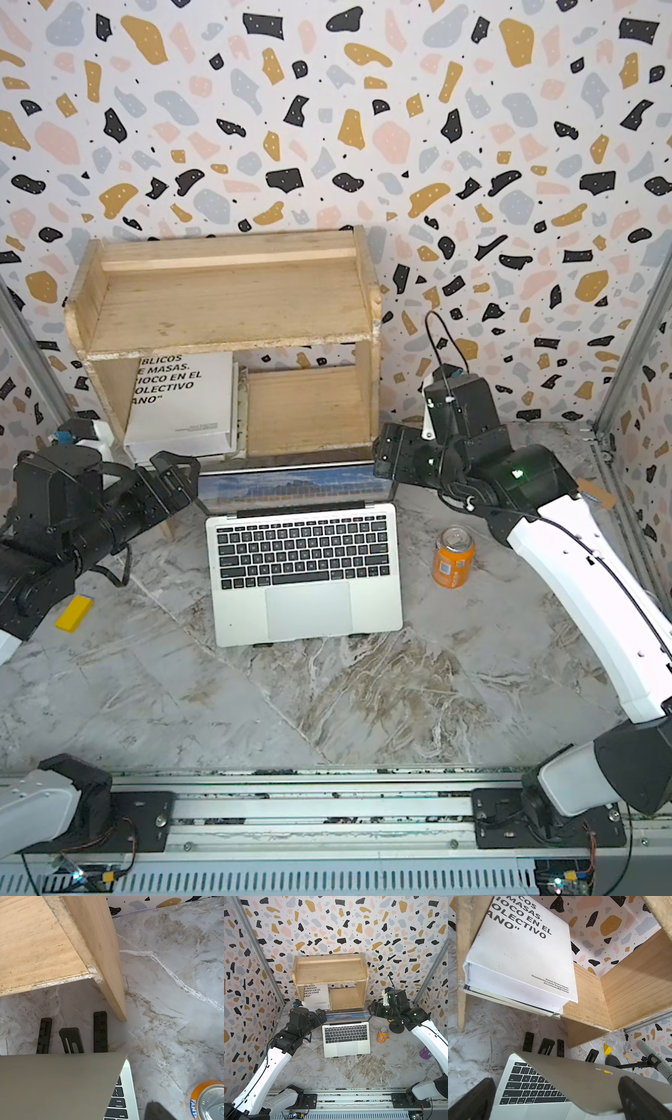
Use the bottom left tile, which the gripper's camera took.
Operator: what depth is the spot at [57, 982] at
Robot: ~26.4 centimetres
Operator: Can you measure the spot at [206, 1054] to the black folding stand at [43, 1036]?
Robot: ~32.4 centimetres
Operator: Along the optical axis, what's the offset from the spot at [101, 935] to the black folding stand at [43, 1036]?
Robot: ~17.3 centimetres
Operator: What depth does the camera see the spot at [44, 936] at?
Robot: ~28.9 centimetres
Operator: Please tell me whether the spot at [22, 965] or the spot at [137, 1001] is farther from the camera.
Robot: the spot at [137, 1001]
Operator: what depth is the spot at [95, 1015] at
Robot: ~45.6 centimetres
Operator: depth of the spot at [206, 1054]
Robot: ~40.2 centimetres
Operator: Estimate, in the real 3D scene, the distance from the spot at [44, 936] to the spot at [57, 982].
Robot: ~7.9 centimetres
